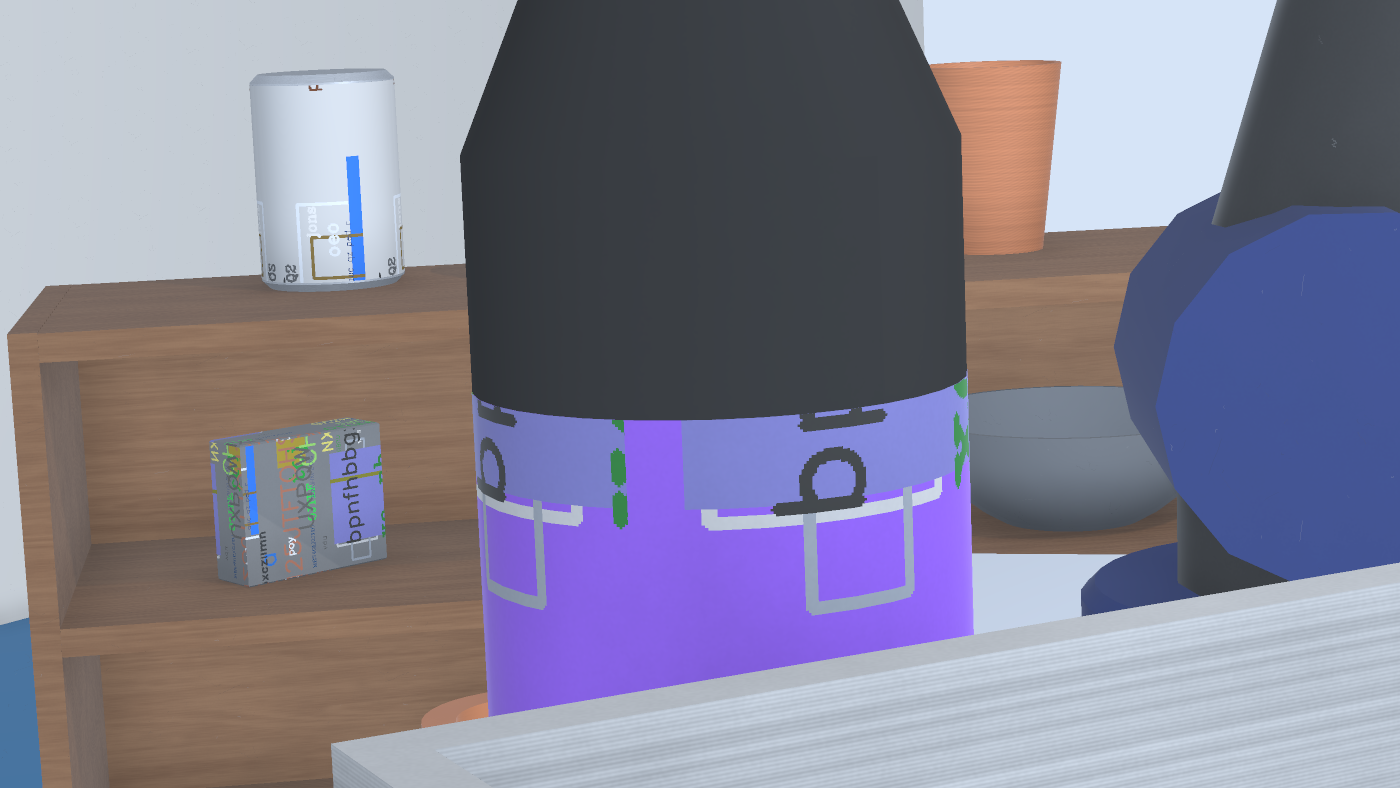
more distant: point (1192, 409) or point (894, 332) - Point (1192, 409)
foreground pick, point (192, 177) vs point (901, 761) - Point (901, 761)
point (634, 671) observed depth - 39.9 centimetres
